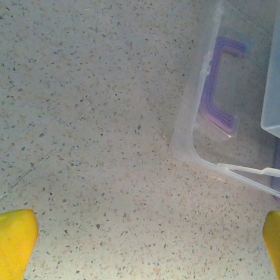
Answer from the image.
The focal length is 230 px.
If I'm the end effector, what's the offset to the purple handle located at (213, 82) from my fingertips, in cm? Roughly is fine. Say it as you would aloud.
Eight centimetres to the right / one centimetre up / twenty-three centimetres forward

